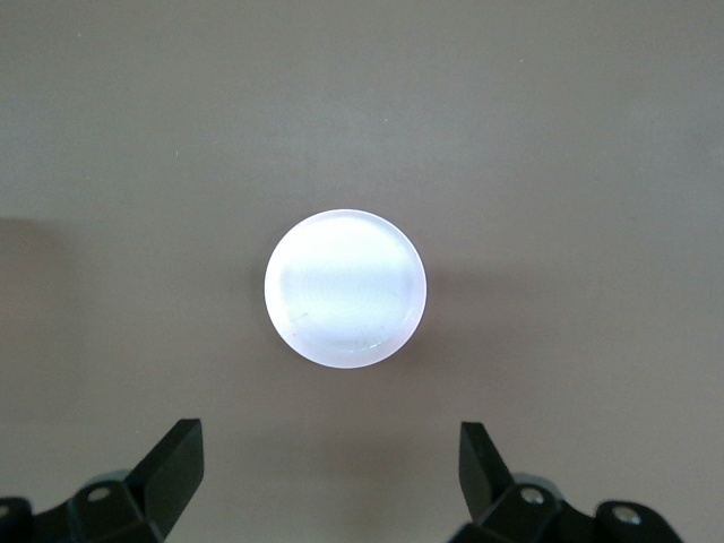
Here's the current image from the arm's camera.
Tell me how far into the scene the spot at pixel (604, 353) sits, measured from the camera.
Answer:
20.9 inches
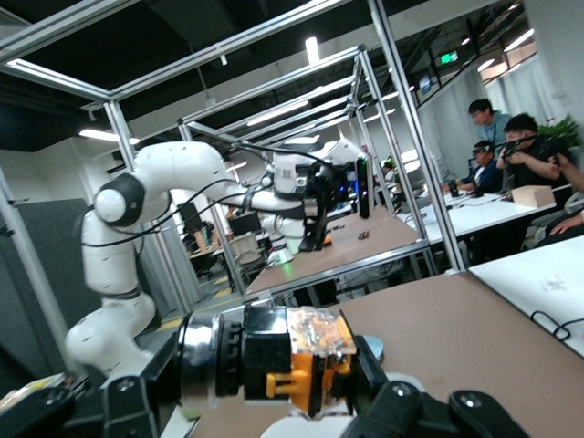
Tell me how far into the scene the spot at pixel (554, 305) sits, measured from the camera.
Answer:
37.0 inches
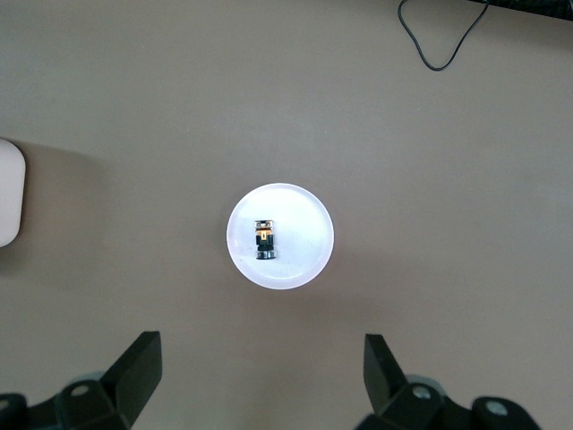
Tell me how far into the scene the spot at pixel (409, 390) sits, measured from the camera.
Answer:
4.2 inches
